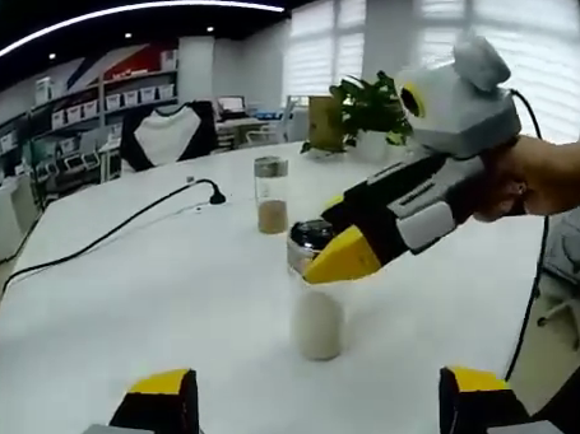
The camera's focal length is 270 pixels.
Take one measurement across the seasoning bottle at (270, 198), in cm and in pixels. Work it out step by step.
Physical span ≈ 13.0 cm
Edge pixels: (270, 155), (270, 233)
Span in pixels = 233 - 155 = 78 px
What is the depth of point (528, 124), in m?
1.498
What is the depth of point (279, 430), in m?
0.176
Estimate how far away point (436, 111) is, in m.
0.137
